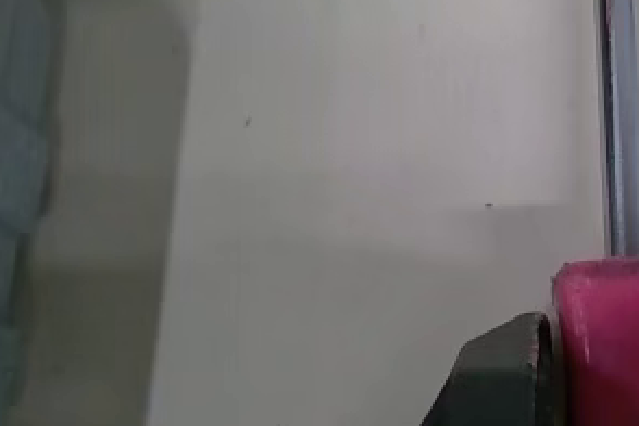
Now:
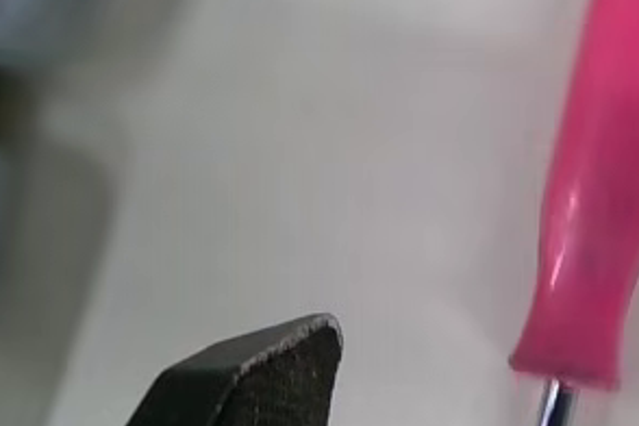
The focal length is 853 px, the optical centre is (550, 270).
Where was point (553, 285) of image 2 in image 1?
moved
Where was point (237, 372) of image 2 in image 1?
on the gripper
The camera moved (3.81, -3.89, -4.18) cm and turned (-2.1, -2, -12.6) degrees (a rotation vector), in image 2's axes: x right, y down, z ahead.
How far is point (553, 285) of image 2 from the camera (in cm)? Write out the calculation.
Same point in image 1: it moved, so can't triangulate
Depth: about 13.8 cm
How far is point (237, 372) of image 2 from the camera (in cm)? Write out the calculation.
Same point in image 1: it moves with the camera, so can't triangulate
Depth: about 7.3 cm
